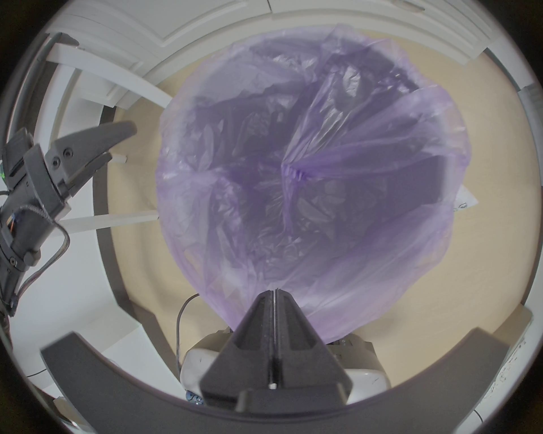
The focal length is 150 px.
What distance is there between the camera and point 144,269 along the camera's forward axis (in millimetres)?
505

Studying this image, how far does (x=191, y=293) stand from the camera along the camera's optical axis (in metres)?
0.439

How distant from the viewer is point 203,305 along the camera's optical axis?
431 millimetres

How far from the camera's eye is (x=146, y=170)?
433mm

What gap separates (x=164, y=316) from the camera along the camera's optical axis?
520 mm

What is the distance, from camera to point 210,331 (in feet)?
1.422

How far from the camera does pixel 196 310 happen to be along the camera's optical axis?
1.445 ft

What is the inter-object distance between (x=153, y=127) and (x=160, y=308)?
0.781 metres

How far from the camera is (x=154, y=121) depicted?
40.0 cm

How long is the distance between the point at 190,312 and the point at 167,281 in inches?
5.98

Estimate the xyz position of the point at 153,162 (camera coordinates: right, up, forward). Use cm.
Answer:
(-42.8, 19.9, 42.0)

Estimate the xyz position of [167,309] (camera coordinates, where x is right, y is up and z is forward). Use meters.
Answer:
(-0.466, -0.413, 0.499)

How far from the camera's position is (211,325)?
427 mm

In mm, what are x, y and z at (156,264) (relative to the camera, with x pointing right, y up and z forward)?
(-457, -186, 472)

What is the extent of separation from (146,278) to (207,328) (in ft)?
1.193
